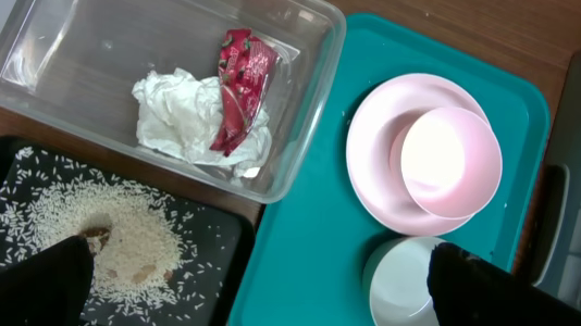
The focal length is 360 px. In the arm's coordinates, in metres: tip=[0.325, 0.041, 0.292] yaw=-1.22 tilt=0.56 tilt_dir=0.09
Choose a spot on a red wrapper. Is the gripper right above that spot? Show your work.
Red wrapper: at (247, 55)
Going straight down, the gripper lands at: (220, 189)
Error right in the image ≈ 0.026 m
Error up in the image ≈ 0.132 m
Image right, in the arm's axes = (cos(yaw), sin(yaw)) = (cos(-1.22), sin(-1.22)) = (0.344, -0.939)
Image up, in the arm's axes = (-sin(yaw), cos(yaw)) = (0.939, 0.344)
Move = error right * image right + error up * image up = 0.026 * (0.344, -0.939) + 0.132 * (0.939, 0.344) = (0.133, 0.021) m
New position = tip + move = (0.325, 0.041) + (0.133, 0.021) = (0.458, 0.062) m
Length of the move = sqrt(0.133^2 + 0.021^2) = 0.135 m
Lined up (within 0.02 m)? 0.135 >= 0.02, so no
